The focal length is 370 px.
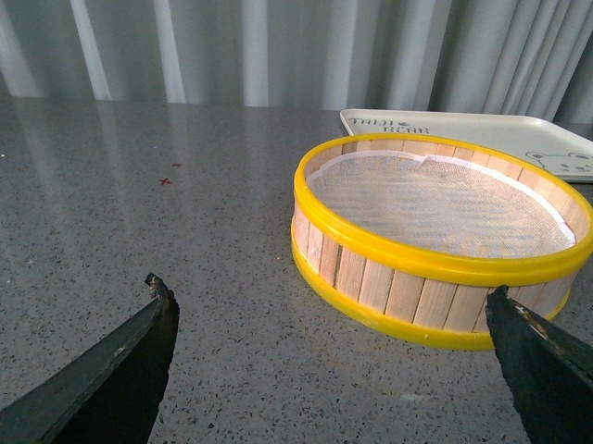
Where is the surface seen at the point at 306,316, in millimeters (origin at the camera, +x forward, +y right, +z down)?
(250, 7, 61)

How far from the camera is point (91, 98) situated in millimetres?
718

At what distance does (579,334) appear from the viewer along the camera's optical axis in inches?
9.78

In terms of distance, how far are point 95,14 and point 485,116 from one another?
72.1 centimetres

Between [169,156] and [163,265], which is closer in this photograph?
[163,265]

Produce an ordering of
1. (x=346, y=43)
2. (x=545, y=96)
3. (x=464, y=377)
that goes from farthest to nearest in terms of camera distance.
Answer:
(x=545, y=96), (x=346, y=43), (x=464, y=377)

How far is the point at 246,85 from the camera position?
0.69 metres

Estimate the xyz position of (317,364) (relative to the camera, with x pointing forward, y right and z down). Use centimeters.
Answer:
(21.8, 1.3, 8.1)

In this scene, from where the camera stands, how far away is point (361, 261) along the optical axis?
0.23 m

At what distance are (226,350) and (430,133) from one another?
550 mm

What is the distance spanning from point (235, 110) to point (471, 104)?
45.6cm

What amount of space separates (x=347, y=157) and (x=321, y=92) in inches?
15.56

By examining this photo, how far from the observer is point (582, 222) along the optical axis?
261mm

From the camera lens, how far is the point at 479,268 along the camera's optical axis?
20.0 centimetres

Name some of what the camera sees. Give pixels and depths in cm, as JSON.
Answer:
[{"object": "basket", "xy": [435, 232], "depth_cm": 29.7}]

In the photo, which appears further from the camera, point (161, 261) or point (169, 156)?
point (169, 156)

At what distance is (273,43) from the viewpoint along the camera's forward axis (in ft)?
2.13

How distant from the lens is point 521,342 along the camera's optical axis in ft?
0.28
